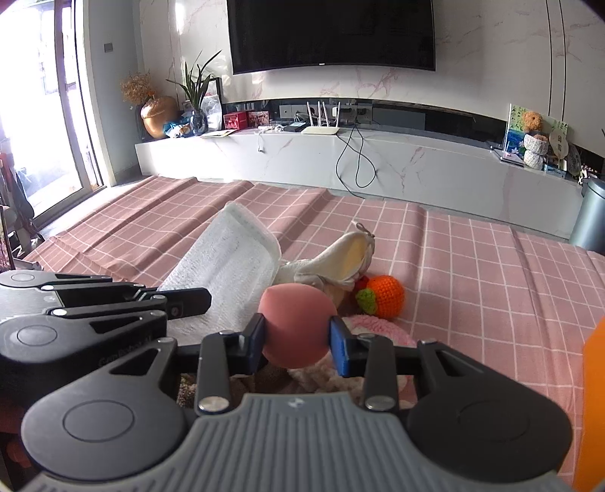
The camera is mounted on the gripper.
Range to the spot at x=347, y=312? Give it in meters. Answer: 0.260
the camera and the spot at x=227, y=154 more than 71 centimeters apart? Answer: yes
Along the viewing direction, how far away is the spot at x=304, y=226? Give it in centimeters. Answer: 41.3
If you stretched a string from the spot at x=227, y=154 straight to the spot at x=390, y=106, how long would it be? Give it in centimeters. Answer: 102.1
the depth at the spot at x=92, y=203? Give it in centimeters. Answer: 179.1
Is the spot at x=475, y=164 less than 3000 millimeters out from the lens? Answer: yes
